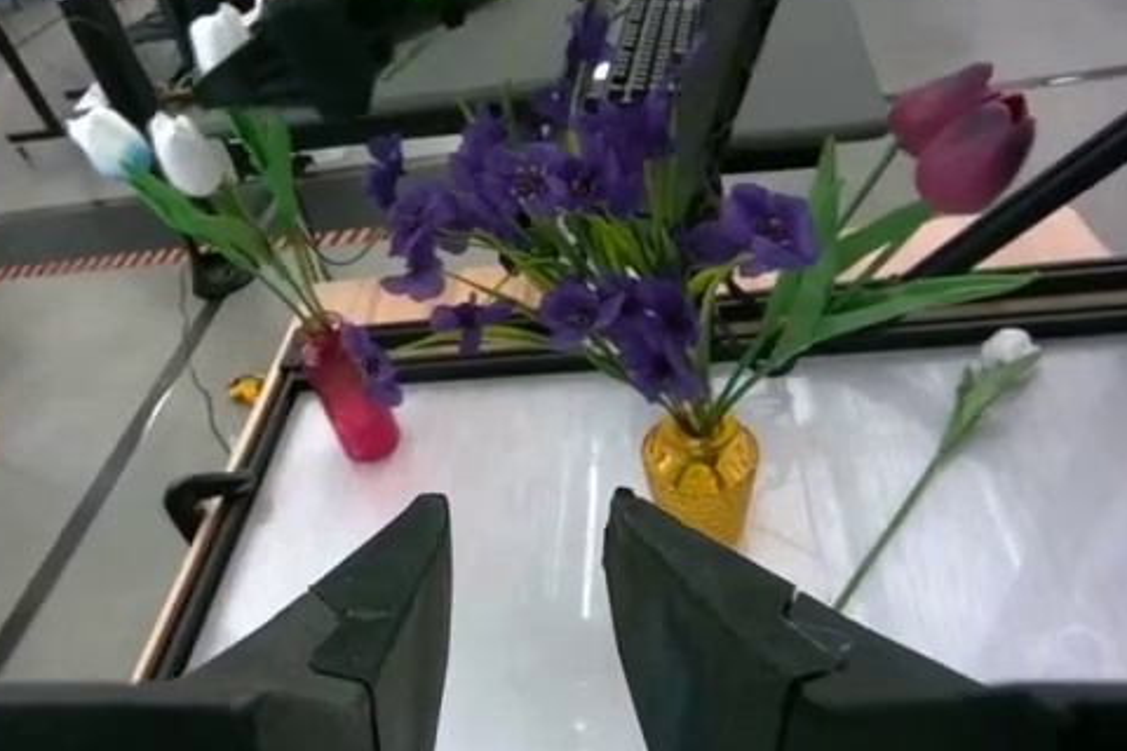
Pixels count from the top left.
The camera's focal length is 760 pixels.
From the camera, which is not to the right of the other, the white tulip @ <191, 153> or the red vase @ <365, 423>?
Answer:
the white tulip
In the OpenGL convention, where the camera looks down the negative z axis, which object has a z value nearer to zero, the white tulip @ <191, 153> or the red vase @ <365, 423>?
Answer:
the white tulip
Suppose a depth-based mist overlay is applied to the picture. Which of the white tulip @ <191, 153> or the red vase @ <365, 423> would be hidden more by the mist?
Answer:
the red vase
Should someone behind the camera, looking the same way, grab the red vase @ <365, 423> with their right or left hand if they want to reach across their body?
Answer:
right
